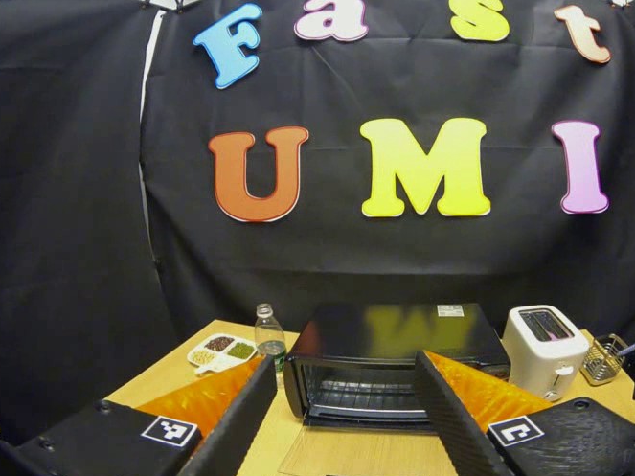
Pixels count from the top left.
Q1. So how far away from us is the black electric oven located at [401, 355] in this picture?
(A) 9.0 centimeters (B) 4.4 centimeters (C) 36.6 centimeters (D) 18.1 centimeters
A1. C

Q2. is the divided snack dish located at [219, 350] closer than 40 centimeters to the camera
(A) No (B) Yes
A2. A

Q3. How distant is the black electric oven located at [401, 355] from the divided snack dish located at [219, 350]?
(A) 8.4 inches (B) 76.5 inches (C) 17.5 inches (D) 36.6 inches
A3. C

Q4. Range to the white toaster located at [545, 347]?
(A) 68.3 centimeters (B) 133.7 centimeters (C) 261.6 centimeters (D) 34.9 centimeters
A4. D

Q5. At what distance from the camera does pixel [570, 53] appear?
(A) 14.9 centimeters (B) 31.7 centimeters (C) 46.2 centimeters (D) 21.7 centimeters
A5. C

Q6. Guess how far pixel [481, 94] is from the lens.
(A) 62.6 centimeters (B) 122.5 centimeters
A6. A

